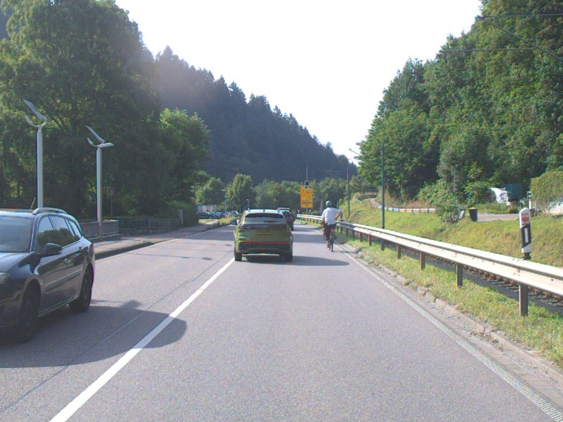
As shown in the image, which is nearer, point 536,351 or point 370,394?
point 370,394

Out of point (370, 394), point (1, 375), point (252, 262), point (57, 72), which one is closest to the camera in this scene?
point (370, 394)

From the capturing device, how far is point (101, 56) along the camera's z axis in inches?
2128

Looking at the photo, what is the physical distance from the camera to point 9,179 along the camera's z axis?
4761 cm

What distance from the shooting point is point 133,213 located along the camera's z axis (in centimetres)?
5611

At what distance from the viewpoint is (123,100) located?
50281mm

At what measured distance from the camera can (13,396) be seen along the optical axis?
6.59 m

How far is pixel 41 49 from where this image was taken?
53300mm

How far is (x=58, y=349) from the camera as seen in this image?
28.7ft

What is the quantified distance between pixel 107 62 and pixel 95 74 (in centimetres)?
109

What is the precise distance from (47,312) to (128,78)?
1682 inches

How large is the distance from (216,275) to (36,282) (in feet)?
30.2

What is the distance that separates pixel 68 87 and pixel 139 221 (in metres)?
8.79

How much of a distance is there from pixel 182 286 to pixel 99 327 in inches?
215

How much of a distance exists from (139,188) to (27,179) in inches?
261

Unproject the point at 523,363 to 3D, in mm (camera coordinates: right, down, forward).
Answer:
(2475, 1486, 8147)

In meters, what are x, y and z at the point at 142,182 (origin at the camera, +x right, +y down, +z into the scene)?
(-8.51, -1.68, 49.94)

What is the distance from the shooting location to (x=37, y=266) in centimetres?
986

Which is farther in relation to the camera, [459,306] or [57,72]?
[57,72]

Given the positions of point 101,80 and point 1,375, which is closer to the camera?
point 1,375

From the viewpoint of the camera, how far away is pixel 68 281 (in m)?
10.7

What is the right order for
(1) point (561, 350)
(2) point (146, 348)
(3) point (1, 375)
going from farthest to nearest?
1. (2) point (146, 348)
2. (1) point (561, 350)
3. (3) point (1, 375)

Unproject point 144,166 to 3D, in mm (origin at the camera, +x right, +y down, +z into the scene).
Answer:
(-8487, -2633, 50297)
